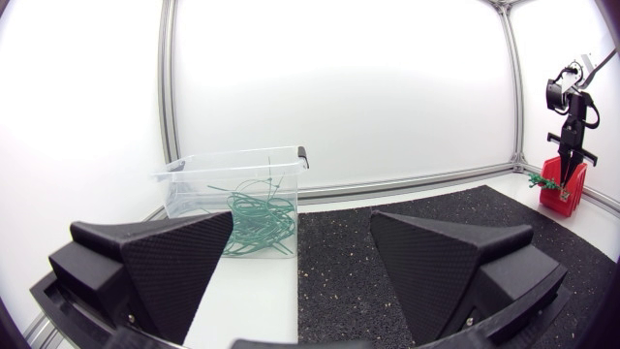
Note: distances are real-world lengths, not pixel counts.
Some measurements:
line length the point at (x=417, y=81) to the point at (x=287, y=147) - 463mm
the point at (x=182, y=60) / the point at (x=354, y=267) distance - 701mm
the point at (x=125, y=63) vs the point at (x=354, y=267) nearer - The point at (x=354, y=267)
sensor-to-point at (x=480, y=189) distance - 502mm
